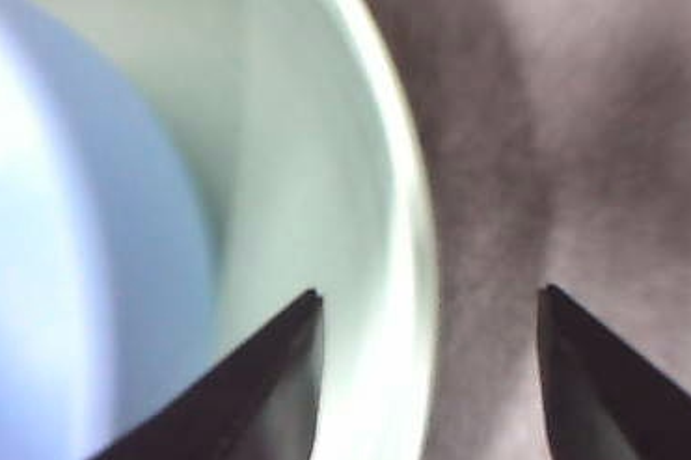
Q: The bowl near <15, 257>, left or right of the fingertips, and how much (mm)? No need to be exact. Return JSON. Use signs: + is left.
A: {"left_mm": 94}
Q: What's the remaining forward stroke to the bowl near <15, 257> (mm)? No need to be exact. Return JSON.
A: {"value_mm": 62}
